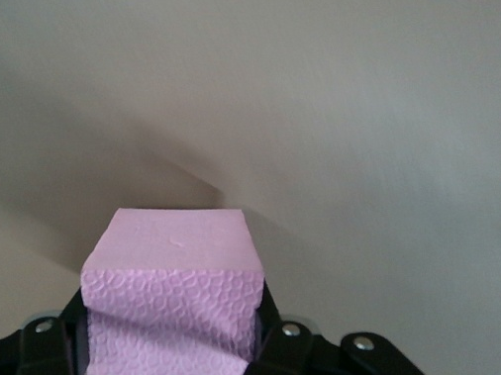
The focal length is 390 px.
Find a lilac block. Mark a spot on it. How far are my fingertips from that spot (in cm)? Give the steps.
Where the fingertips would meet: at (177, 303), depth ~ 16.4 cm
Lilac block: at (172, 278), depth ~ 11.6 cm
Ahead = object depth - fingertip depth = 11.6 - 16.4 = -4.8 cm
Right of the fingertips ~ 0.2 cm
Down from the fingertips ~ -2.6 cm
Straight-line distance = sqrt(ahead**2 + right**2 + down**2) = sqrt((-4.8)**2 + 0.2**2 + (-2.6)**2) = 5.5 cm
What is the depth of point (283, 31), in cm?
17.1
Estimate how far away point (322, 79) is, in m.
0.177
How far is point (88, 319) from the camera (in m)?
0.128
